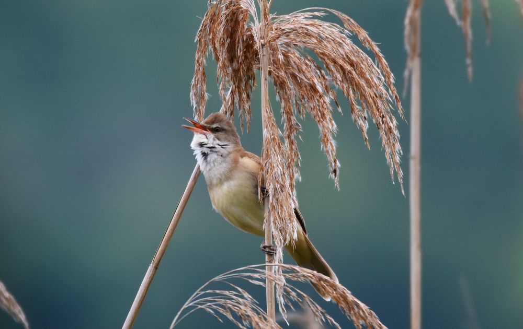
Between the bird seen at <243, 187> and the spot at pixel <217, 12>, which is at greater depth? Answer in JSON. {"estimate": "bird seen at <243, 187>"}
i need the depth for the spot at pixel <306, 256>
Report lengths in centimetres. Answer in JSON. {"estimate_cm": 65.6}
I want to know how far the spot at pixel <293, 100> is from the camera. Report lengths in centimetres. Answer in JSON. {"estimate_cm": 54.4}
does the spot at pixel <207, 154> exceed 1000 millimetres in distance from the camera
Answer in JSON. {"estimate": false}
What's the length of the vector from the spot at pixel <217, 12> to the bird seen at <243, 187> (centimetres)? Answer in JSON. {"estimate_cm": 15.4}
